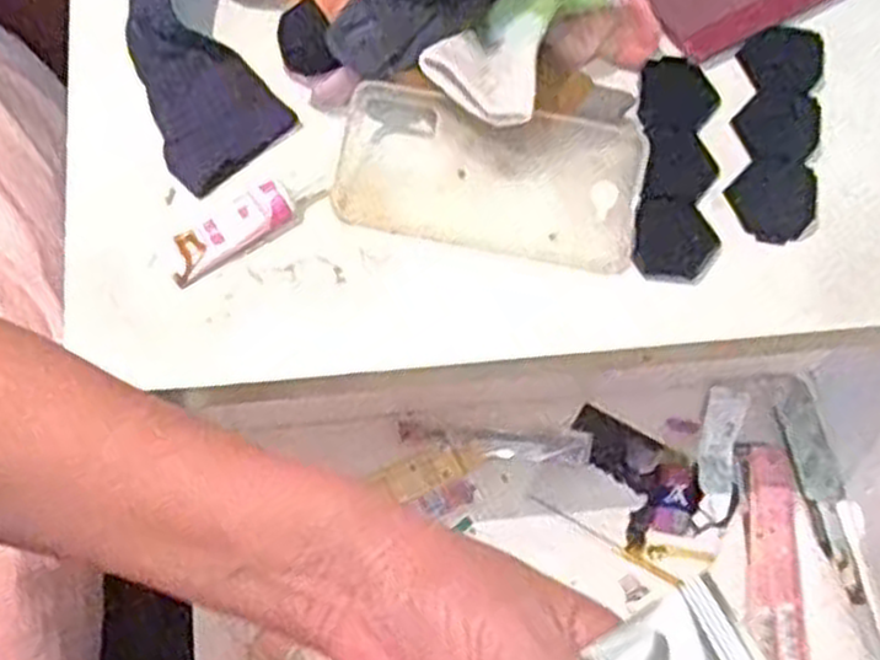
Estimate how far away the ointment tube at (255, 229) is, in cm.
52.8
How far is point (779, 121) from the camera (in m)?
0.55
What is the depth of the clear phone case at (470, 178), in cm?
54.0
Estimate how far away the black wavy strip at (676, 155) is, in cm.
54.8
